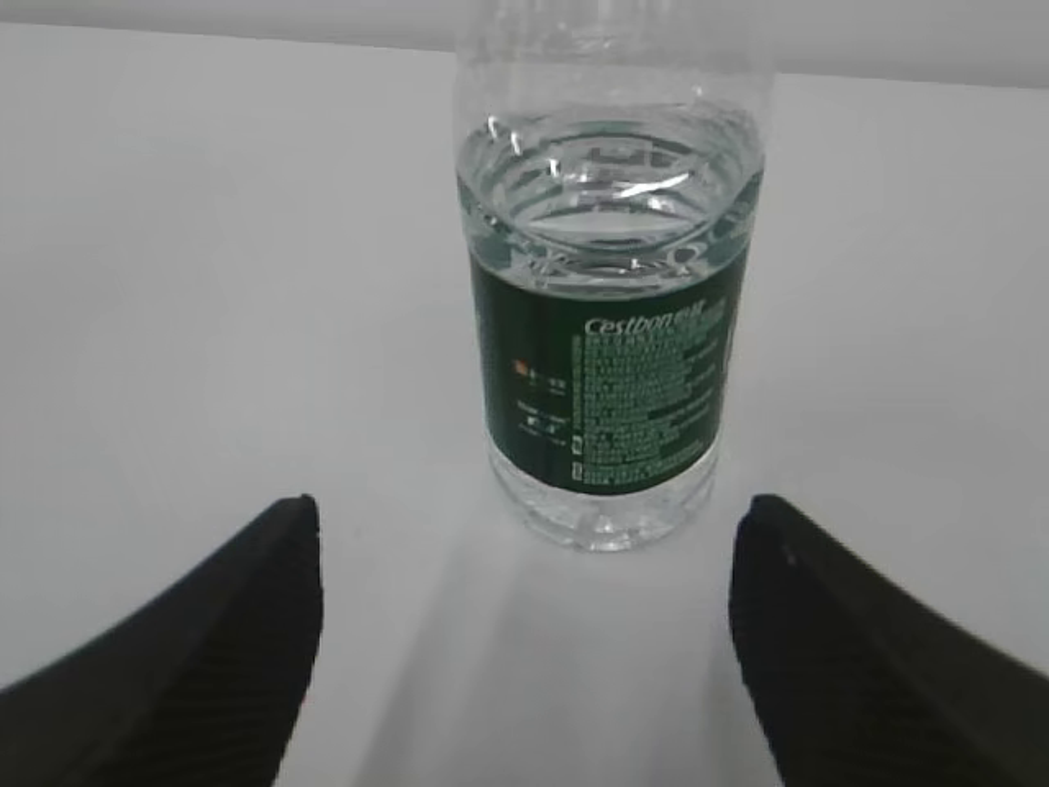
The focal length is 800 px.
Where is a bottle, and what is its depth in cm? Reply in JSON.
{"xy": [602, 197], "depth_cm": 14.4}
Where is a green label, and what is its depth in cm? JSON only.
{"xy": [602, 389], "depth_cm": 16.1}
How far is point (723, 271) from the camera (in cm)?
15.5
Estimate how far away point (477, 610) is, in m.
0.191
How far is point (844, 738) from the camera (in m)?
0.085
